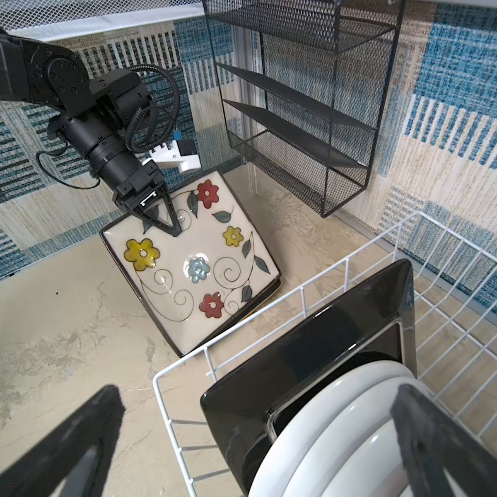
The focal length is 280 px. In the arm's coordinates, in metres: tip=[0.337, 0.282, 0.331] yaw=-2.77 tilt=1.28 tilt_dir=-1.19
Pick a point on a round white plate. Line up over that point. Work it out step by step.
Round white plate: at (333, 399)
Where the gripper would land: (263, 487)
Offset right in the picture ≈ 0.054 m
Offset up in the picture ≈ 0.044 m
Picture right, in the arm's axes = (cos(yaw), sin(yaw)) = (cos(-2.77), sin(-2.77)) = (-0.932, -0.363)
Picture up, in the arm's axes = (-sin(yaw), cos(yaw)) = (0.363, -0.932)
Move = offset right × picture right + offset up × picture up = 0.054 × (-0.932, -0.363) + 0.044 × (0.363, -0.932) = (-0.034, -0.061) m
Target = tip + move = (0.337, 0.282) + (-0.034, -0.061) = (0.303, 0.221) m
Distance to move = √((-0.034)² + (-0.061)²) = 0.070 m
Already lined up (within 0.02 m)? 0.070 ≥ 0.02, so no
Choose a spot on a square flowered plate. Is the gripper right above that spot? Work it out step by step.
Square flowered plate: at (200, 276)
Where the gripper would land: (263, 487)
Offset right in the picture ≈ -0.099 m
Offset up in the picture ≈ 0.265 m
Picture right, in the arm's axes = (cos(yaw), sin(yaw)) = (cos(-2.77), sin(-2.77)) = (-0.932, -0.363)
Picture up, in the arm's axes = (-sin(yaw), cos(yaw)) = (0.363, -0.932)
Move = offset right × picture right + offset up × picture up = -0.099 × (-0.932, -0.363) + 0.265 × (0.363, -0.932) = (0.188, -0.211) m
Target = tip + move = (0.337, 0.282) + (0.188, -0.211) = (0.525, 0.071) m
Distance to move = √(0.188² + (-0.211)²) = 0.283 m
Lined up (within 0.02 m)? 0.283 ≥ 0.02, so no
